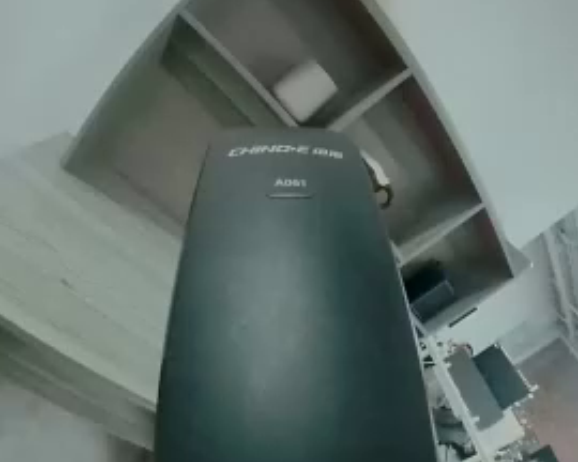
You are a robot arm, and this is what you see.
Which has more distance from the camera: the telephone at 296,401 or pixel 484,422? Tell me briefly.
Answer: The more distant is pixel 484,422.
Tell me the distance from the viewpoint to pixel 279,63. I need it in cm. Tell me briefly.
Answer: I'd estimate 62.2 centimeters.
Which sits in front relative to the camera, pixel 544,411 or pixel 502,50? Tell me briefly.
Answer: Pixel 502,50 is closest.
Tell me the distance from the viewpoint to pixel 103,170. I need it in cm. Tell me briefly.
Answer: 64.4 centimeters.
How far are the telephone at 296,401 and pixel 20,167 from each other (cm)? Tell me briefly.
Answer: 60.1 centimeters
